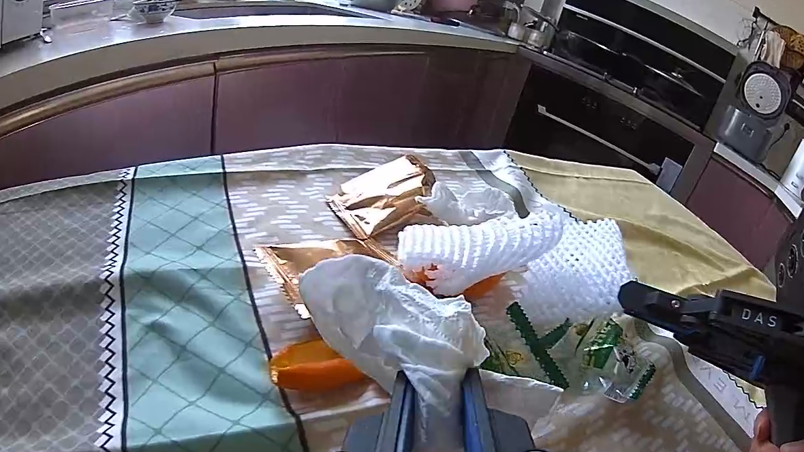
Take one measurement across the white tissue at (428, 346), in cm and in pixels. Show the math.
Actual size ~ 3.4 cm
Opposite edges: (377, 382), (473, 317)
Apparent size = sqrt((473 - 377)**2 + (382 - 317)**2) = 116 px
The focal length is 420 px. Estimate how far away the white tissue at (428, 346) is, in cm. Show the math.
Distance from the camera = focal length * actual size / apparent size = 420 * 3.4 / 116 = 12.3 cm
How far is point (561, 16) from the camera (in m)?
1.733
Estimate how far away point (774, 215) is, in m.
1.210
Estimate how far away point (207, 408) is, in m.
0.169
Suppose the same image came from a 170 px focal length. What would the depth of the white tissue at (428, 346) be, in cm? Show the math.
Distance from the camera = focal length * actual size / apparent size = 170 * 3.4 / 116 = 5.0 cm
